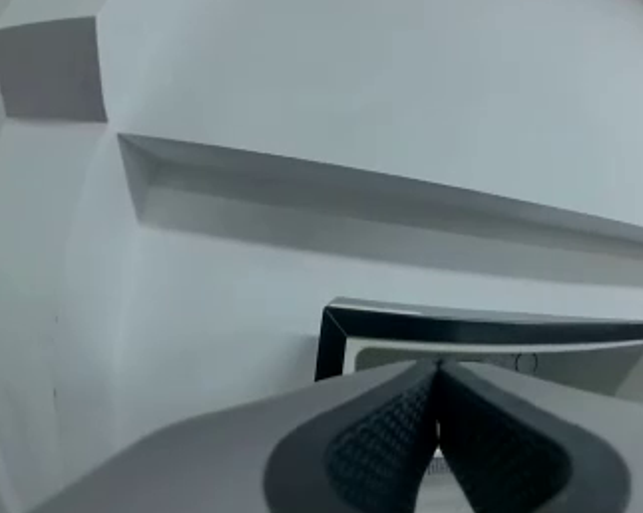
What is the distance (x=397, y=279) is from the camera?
681 mm

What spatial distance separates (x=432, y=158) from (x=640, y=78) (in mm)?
951

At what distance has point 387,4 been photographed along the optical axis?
0.597m

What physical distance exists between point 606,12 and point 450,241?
3.836 feet

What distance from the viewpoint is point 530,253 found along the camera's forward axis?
665mm

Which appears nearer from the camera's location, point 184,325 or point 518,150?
point 518,150

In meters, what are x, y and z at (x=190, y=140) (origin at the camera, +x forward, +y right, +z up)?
(0.579, -0.266, 0.216)

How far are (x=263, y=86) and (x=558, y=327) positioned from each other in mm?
656

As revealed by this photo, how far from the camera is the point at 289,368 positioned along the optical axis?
67.6cm

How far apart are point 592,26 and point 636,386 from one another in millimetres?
1169

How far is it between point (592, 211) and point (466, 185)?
344mm

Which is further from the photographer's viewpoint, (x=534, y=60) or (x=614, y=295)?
(x=614, y=295)

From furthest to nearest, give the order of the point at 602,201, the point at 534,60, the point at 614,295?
the point at 614,295 > the point at 534,60 > the point at 602,201

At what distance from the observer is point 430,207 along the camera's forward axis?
2.270ft

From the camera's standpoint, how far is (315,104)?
1.878 ft

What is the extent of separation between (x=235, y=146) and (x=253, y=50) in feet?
0.774

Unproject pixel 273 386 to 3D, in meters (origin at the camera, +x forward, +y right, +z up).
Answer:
(0.673, -0.113, -0.284)

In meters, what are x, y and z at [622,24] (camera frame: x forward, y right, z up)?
(0.562, 1.101, 0.923)

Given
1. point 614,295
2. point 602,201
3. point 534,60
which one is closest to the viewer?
point 602,201

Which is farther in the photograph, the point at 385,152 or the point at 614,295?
the point at 614,295

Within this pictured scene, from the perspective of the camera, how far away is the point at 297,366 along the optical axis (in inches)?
26.57

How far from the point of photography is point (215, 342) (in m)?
0.691

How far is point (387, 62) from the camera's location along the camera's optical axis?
1.891 feet
